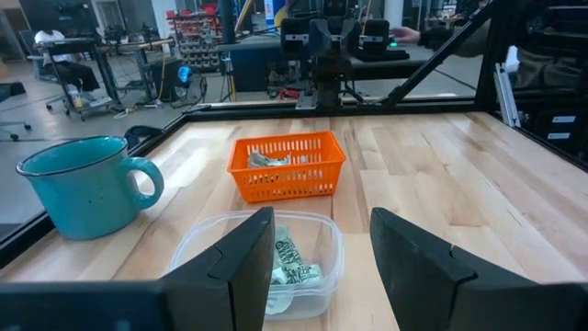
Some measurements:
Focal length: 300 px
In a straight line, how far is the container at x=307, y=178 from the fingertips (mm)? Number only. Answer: 288
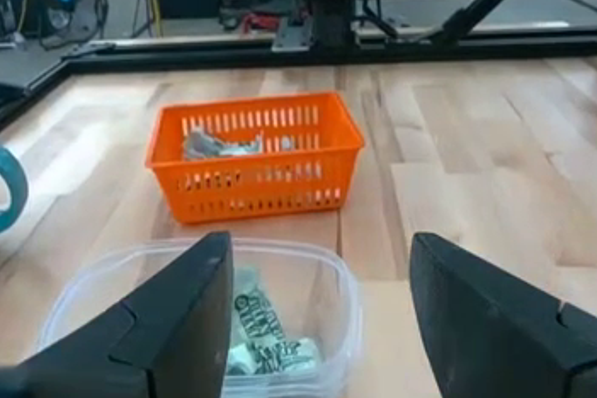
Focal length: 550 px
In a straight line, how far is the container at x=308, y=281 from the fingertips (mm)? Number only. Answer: 223
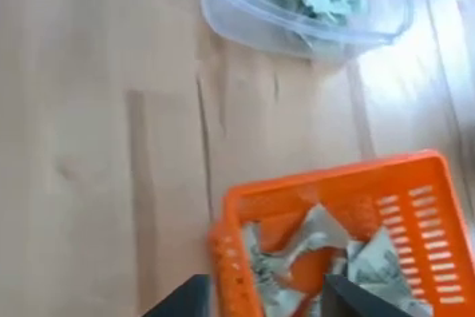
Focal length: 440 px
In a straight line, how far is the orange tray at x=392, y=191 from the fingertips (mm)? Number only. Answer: 203
